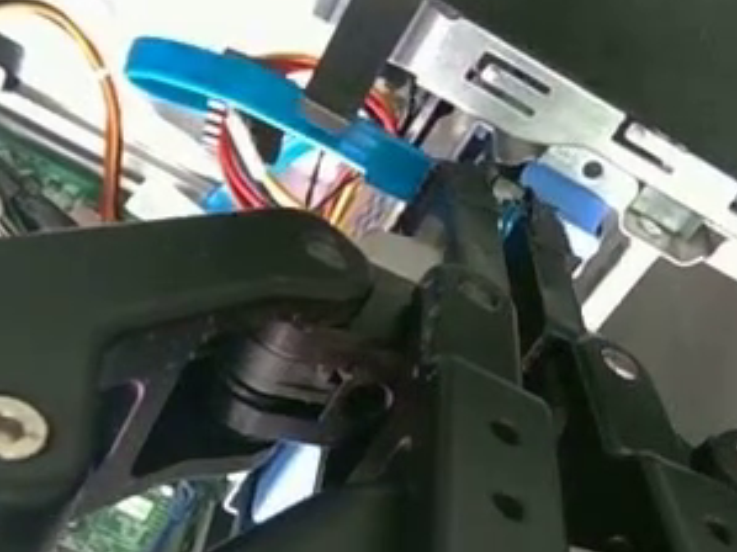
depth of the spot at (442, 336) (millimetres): 109
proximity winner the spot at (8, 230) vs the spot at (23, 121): spot at (8, 230)
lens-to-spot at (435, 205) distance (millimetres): 146
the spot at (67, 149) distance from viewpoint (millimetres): 339
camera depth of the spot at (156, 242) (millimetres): 98
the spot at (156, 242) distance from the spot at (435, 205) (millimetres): 57
